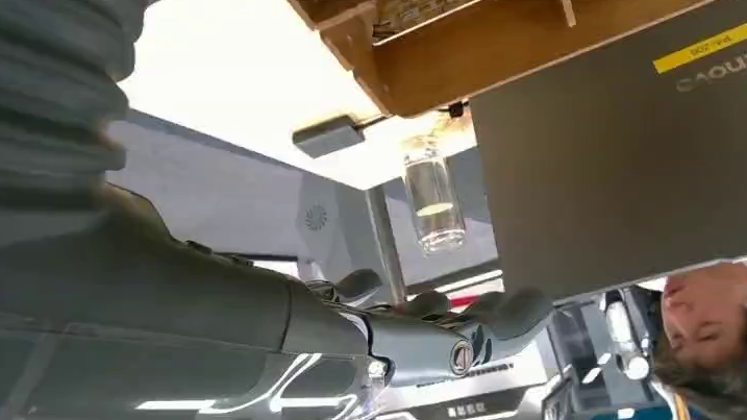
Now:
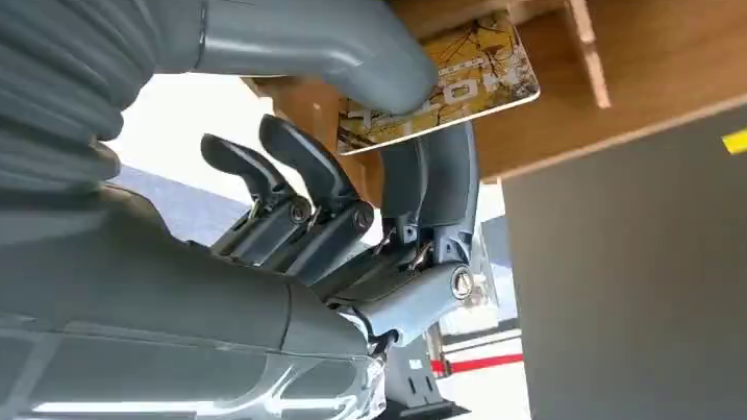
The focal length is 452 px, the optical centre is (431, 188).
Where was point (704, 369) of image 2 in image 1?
[639, 236]
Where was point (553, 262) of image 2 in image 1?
[520, 171]
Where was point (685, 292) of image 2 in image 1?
[624, 183]
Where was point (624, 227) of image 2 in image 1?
[577, 138]
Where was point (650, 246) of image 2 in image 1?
[598, 151]
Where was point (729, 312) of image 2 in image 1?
[657, 193]
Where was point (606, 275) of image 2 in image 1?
[564, 177]
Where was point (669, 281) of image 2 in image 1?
[613, 176]
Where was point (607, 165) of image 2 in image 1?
[562, 89]
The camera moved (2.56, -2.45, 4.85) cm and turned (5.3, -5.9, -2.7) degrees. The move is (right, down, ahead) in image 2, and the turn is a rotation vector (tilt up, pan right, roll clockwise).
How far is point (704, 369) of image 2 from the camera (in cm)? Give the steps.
Same point in image 1: (639, 236)
Lens distortion: small
Without the rotation = (639, 236) rotated by (-5.3, 5.9, 2.7) degrees = (699, 294)
Shift in y = 294 - 369 = -75 px
Pixels from centre = 294 - 188 = 106 px
Depth = (focal length * move down - pixels from centre * move ahead) / shift = (452 * (-2.45) - 106 * 4.85) / (-75) = (-1107.4 - 514.1) / (-75) = -1621.5 / (-75) = 21.6 cm
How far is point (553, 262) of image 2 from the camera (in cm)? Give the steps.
Same point in image 1: (520, 171)
Lens distortion: small
Without the rotation = (520, 171) rotated by (-5.3, 5.9, 2.7) degrees = (569, 218)
Shift in y = 218 - 262 = -44 px
Pixels from centre = 218 - 188 = 30 px
Depth = (focal length * move down - pixels from centre * move ahead) / shift = (452 * (-2.45) - 30 * 4.85) / (-44) = (-1107.4 - 145.5) / (-44) = -1252.9 / (-44) = 28.5 cm
